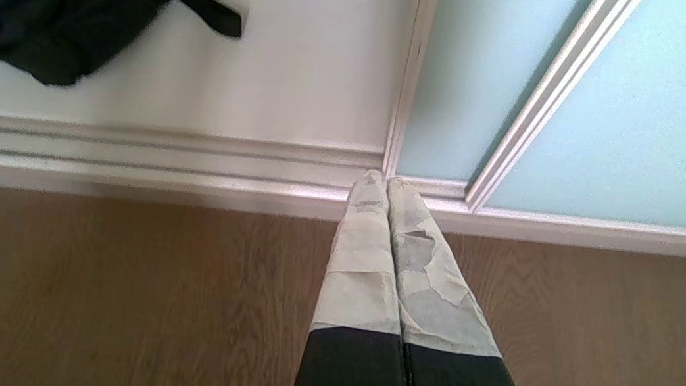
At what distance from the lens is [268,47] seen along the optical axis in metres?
0.806

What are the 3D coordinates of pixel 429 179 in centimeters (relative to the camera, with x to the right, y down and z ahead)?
(14.0, -2.3, 68.9)

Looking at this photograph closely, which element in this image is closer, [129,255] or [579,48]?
[579,48]

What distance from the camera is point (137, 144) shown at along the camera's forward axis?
72.7 centimetres

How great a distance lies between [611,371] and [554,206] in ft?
0.982

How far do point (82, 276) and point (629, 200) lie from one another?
87.9 centimetres

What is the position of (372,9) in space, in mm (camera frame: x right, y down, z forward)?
(59, -365, 851)

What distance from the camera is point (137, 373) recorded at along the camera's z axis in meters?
0.645

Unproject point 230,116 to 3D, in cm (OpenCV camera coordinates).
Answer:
(-19.8, -13.6, 74.9)

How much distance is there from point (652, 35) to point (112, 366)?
0.802 meters

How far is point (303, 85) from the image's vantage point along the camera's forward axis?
2.547ft

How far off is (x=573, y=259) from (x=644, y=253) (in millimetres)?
143

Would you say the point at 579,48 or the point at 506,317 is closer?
the point at 579,48

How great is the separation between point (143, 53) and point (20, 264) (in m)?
0.430

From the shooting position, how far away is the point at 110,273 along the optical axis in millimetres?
707

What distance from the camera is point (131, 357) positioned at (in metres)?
0.654

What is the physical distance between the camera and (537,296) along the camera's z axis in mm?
724

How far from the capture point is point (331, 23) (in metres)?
0.834

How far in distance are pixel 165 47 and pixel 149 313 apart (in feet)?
1.593

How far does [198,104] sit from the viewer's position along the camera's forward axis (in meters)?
0.756

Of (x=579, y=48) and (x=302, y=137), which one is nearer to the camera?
(x=579, y=48)
